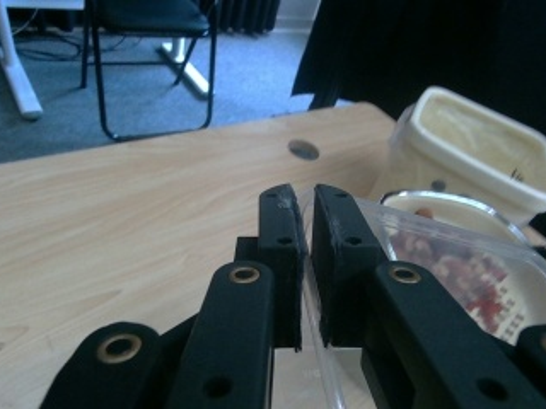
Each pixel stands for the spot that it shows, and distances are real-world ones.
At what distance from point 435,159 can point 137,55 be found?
1.864m

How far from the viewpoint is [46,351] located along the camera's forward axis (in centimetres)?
27.3

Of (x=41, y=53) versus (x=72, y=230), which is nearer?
(x=72, y=230)

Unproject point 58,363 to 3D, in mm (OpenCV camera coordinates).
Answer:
(-159, 118, 270)

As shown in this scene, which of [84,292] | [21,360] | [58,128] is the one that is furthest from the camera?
[58,128]

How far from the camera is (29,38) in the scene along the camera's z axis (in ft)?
5.638

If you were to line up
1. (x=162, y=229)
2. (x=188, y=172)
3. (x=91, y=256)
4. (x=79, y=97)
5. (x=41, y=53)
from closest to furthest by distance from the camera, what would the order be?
(x=91, y=256)
(x=162, y=229)
(x=188, y=172)
(x=79, y=97)
(x=41, y=53)

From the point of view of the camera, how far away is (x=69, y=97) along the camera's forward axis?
149.8 cm

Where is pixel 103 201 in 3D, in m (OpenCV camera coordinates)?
(-0.178, -0.003, 0.386)

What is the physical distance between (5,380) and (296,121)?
1.612 feet

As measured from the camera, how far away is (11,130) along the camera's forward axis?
1287 mm

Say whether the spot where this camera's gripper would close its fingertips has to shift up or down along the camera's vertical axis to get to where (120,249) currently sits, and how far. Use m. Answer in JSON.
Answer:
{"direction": "down", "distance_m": 0.036}

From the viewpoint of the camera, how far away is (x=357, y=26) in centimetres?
144.8

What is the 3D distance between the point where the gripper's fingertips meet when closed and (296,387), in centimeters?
23.8

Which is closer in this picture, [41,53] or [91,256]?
[91,256]

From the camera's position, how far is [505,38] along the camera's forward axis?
3.988ft

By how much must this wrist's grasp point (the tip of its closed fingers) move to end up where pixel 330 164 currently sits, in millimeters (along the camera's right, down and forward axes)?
(76, -67, 433)

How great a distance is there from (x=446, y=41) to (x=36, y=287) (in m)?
1.514

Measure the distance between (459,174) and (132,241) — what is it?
326 mm

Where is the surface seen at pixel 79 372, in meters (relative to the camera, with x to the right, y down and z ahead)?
(-0.027, 0.024, 0.051)

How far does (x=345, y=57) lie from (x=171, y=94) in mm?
799

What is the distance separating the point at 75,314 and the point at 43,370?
1.83 inches

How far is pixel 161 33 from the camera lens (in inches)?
48.48

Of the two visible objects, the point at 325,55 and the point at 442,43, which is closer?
the point at 442,43

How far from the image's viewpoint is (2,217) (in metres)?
0.341

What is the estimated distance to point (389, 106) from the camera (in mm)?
1631

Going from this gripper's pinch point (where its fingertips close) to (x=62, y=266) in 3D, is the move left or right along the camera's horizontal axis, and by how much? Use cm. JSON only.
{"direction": "left", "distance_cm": 19.5}
